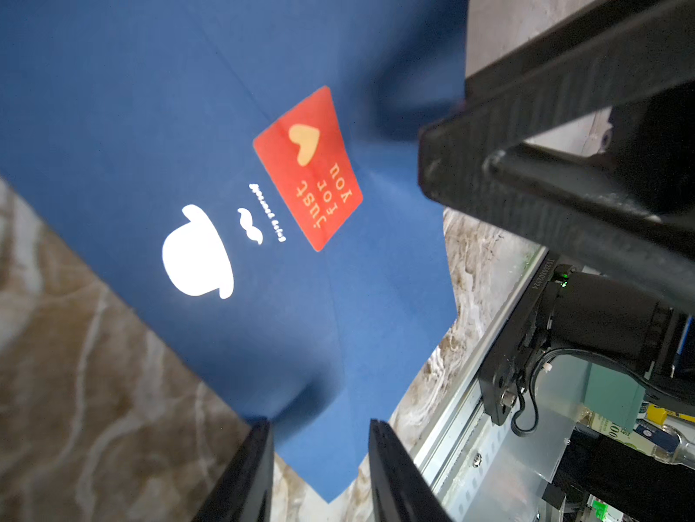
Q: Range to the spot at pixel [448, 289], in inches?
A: 6.1 in.
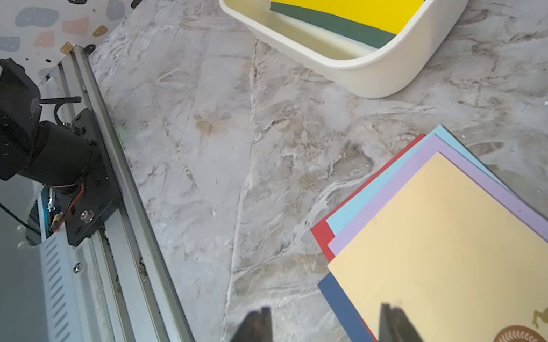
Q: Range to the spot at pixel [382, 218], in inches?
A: 9.9 in.
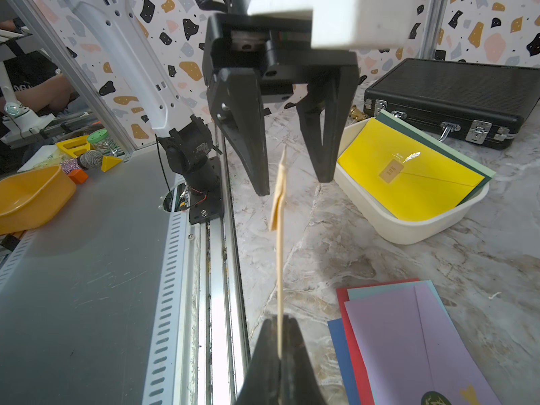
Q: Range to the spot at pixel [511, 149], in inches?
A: 15.5 in.
